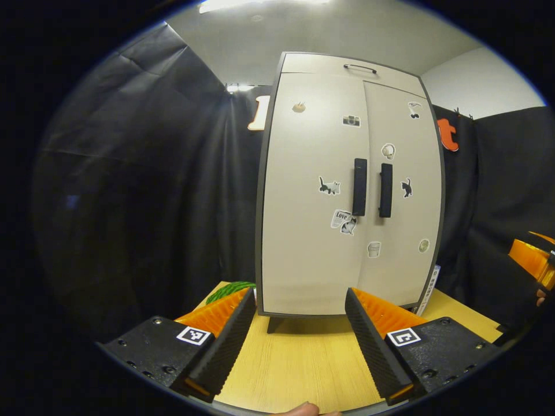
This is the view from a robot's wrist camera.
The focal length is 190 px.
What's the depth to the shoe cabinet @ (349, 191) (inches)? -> It's roughly 15.2 in from the lens.
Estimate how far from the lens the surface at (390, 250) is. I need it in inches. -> Roughly 15.6 in.
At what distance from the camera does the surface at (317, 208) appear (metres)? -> Somewhere near 0.398 m.
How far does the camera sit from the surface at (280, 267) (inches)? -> Roughly 16.3 in from the viewpoint.
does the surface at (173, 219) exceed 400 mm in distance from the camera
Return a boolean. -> True
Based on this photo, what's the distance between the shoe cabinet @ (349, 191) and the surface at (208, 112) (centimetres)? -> I get 90.7 cm.
